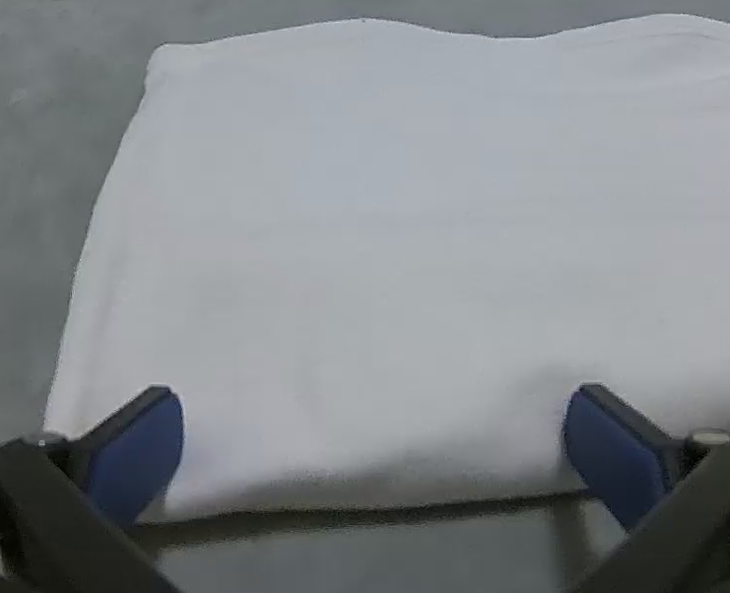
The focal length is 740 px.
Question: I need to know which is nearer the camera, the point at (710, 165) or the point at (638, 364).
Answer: point at (638, 364)

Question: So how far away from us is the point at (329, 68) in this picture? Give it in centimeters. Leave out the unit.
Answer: 28.4

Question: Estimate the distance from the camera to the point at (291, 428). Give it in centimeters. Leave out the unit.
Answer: 15.9

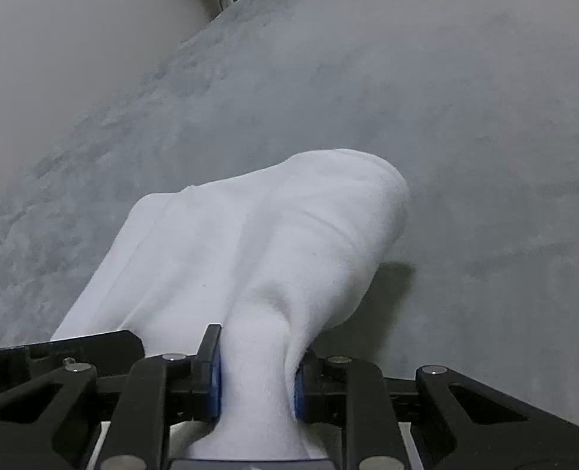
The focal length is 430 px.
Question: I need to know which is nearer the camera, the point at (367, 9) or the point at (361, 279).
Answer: point at (361, 279)

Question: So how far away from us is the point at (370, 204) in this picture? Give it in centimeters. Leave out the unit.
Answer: 16.5

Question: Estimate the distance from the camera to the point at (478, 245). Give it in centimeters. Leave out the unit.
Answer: 21.3

